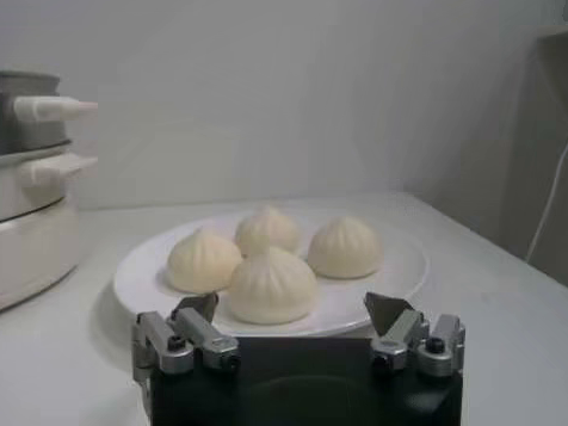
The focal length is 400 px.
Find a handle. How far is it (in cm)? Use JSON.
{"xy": [37, 109], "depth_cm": 36.7}
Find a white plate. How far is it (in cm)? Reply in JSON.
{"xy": [143, 290], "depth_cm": 35.3}
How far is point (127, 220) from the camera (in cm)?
66.5
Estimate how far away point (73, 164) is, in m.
0.41
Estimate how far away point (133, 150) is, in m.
0.73
